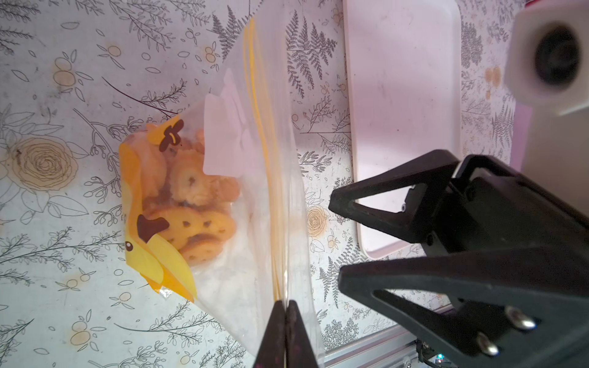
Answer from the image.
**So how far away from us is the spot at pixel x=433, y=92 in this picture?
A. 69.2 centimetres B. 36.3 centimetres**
B

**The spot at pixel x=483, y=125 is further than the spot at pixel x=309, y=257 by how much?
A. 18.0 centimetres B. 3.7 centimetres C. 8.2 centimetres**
A

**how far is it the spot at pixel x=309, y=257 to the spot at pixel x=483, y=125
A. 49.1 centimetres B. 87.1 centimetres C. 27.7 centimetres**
A

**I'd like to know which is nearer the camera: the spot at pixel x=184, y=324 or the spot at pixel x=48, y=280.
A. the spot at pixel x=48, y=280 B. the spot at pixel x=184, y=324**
A

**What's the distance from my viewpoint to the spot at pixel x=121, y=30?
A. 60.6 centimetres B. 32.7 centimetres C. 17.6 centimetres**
C

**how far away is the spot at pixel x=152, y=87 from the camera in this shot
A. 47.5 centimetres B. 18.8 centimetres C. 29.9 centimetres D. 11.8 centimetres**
B

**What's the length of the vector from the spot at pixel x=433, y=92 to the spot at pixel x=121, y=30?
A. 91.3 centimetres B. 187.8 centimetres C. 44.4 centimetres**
C

